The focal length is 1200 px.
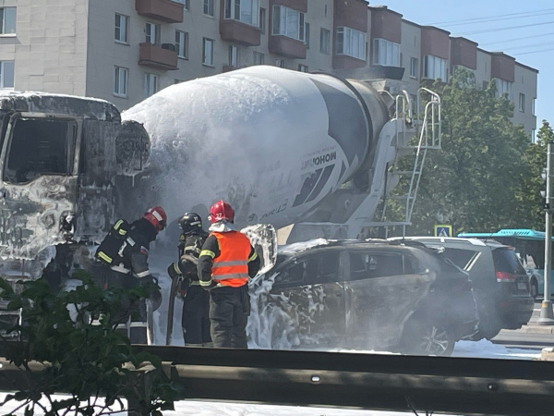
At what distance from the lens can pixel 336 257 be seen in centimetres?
1295

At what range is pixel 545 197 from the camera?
24803mm

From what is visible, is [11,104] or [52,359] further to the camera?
[11,104]

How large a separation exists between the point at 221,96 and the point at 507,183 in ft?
124

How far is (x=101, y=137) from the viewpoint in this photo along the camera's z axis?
1182cm

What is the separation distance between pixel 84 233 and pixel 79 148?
835 mm

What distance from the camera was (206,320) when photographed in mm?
11585

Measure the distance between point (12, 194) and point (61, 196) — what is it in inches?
18.8

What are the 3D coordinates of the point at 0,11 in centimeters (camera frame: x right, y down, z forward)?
(-1107, -785, 4764)

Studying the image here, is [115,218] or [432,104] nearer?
[115,218]

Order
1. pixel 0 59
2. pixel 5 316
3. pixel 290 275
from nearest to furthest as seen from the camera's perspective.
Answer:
pixel 5 316
pixel 290 275
pixel 0 59

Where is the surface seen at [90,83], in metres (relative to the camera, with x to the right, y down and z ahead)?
(-7.05, -4.71, 45.24)

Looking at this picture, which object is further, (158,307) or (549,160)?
(549,160)

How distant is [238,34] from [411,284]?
40709mm

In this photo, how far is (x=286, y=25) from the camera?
185 ft

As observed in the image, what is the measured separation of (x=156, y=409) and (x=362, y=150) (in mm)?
11095

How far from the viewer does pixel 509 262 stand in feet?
58.3

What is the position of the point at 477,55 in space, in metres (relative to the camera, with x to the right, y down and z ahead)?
(12.20, -9.29, 72.93)

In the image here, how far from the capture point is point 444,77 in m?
67.2

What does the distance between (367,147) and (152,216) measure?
172 inches

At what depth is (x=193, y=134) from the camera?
1305 cm

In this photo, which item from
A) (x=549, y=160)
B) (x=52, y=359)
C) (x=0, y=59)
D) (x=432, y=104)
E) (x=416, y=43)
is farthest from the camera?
(x=416, y=43)

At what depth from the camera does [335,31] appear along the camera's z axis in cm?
5969
